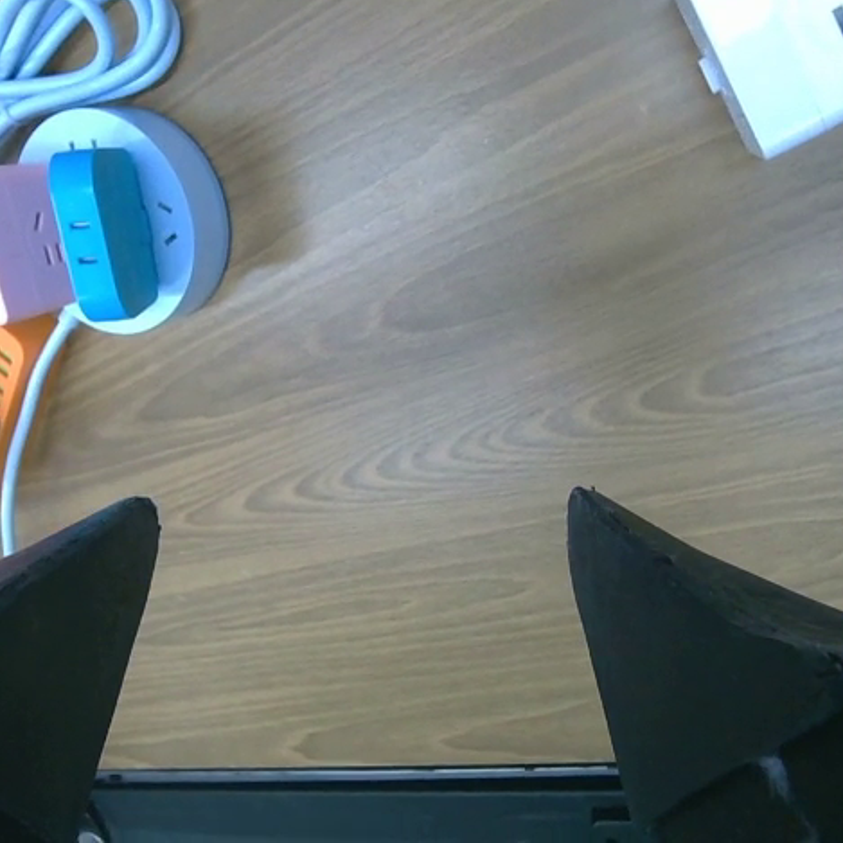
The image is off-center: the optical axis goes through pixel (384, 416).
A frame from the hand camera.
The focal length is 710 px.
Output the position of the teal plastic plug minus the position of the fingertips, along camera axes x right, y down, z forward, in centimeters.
(-9.8, -10.1, 10.4)
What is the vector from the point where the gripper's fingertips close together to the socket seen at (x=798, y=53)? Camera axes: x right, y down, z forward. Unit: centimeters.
(11.3, -11.4, 3.3)
